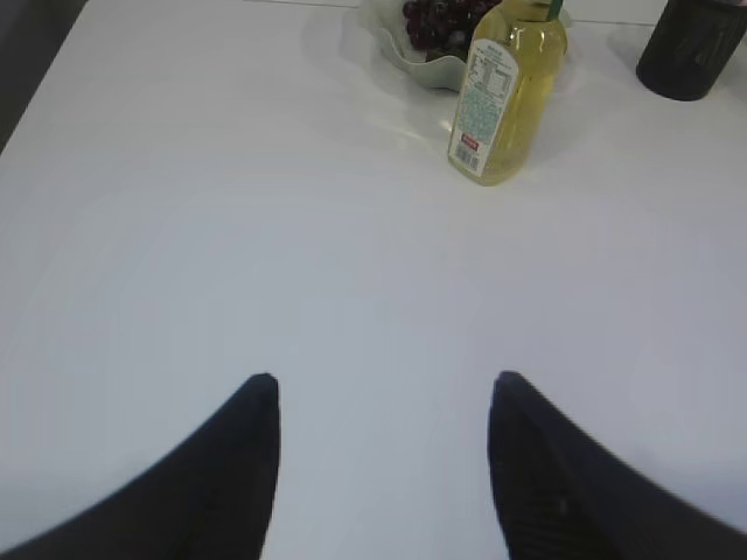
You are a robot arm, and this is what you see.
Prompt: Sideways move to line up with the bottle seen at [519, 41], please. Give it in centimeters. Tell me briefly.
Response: 9.2 cm to the right.

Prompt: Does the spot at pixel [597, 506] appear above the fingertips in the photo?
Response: No.

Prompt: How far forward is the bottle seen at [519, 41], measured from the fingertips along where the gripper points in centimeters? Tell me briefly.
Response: About 30.8 cm, forward only.

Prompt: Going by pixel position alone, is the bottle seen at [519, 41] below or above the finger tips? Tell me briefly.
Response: The bottle seen at [519, 41] appears above the finger tips in the picture.

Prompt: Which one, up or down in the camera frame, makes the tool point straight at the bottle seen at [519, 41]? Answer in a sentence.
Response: The gripper should go up.

